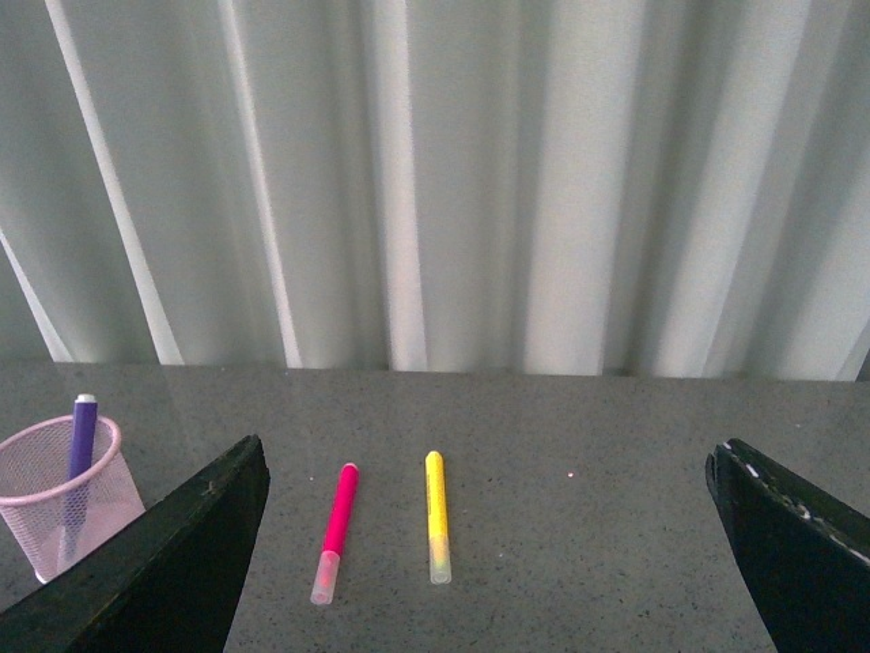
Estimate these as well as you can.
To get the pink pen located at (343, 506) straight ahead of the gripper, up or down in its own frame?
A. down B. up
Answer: A
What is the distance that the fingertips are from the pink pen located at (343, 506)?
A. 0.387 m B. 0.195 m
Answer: A
